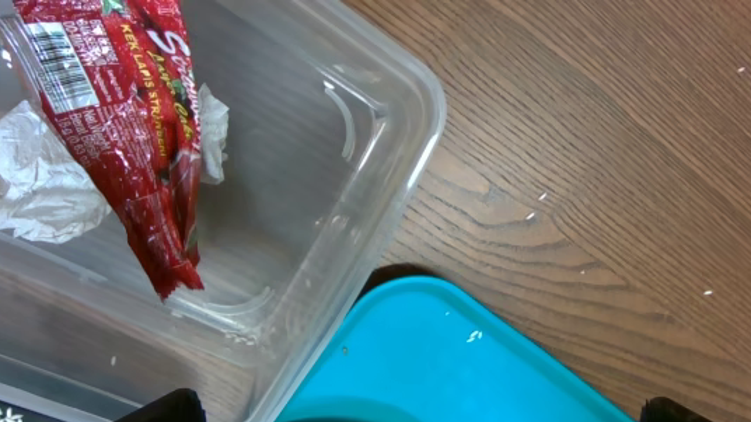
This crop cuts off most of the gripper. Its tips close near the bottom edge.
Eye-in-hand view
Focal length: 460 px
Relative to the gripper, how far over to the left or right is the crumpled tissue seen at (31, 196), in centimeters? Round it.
18 centimeters left

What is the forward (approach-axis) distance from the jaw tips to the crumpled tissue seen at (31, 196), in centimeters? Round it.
12 centimeters

